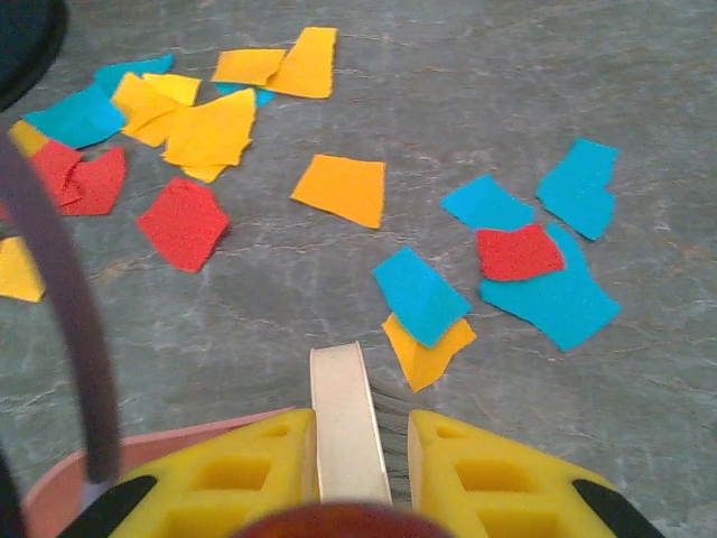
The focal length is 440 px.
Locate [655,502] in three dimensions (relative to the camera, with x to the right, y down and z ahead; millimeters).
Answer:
(144, 116, 213)

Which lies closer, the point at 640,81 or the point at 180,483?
the point at 180,483

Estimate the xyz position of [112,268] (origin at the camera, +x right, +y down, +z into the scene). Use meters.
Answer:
(-0.161, 0.002, 0.280)

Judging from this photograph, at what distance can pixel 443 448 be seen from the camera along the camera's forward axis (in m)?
0.073

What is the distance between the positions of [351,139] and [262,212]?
0.271 ft

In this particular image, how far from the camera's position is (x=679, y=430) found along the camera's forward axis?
0.225 metres

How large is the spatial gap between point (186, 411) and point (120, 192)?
0.163 meters

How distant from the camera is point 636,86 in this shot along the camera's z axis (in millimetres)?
320

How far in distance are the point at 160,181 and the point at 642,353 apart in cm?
32.3

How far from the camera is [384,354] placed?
24.9cm

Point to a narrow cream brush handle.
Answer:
(340,402)

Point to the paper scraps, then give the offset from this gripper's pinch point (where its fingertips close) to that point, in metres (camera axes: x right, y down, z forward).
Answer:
(340, 187), offset (-0.016, -0.087, 0.202)

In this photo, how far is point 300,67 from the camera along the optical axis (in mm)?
342

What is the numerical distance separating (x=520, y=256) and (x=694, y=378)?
112 mm

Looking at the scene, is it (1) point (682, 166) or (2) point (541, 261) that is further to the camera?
(1) point (682, 166)

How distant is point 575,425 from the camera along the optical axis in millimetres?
229

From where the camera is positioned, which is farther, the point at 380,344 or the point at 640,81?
the point at 640,81

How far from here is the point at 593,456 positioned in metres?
0.222

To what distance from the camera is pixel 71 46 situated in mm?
368
